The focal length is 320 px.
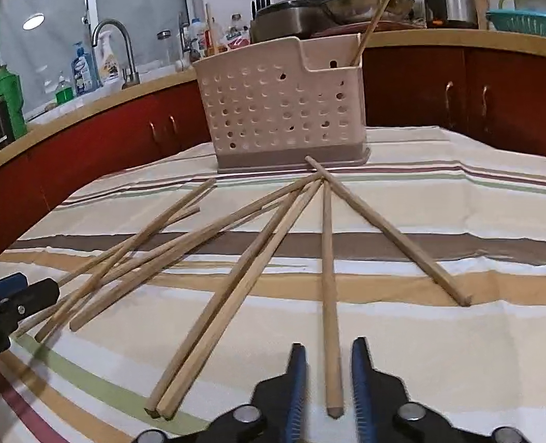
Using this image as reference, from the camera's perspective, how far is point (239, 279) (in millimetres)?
193

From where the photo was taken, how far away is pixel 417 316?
13.3 centimetres

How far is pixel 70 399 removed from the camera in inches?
5.07

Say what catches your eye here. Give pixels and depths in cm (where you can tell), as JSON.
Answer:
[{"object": "teal colander", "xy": [535, 27]}, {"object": "holder", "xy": [281, 107], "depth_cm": 32.6}]

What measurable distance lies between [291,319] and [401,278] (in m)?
0.063

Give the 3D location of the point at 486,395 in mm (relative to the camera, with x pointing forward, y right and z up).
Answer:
(87, 80, -64)

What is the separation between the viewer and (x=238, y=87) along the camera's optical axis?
0.332m

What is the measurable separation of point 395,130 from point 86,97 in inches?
52.31

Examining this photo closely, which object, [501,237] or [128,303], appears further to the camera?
[128,303]

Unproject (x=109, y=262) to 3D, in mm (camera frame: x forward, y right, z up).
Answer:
(246, -141, -29)

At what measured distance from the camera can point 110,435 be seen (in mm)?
107

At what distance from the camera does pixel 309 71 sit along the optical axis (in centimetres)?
29.6

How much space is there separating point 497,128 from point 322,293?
605 mm

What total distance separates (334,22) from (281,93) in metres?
0.895

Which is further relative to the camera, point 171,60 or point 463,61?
point 171,60

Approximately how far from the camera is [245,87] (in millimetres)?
329

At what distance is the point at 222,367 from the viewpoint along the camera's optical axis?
0.133 meters

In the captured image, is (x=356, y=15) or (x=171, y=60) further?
(x=171, y=60)
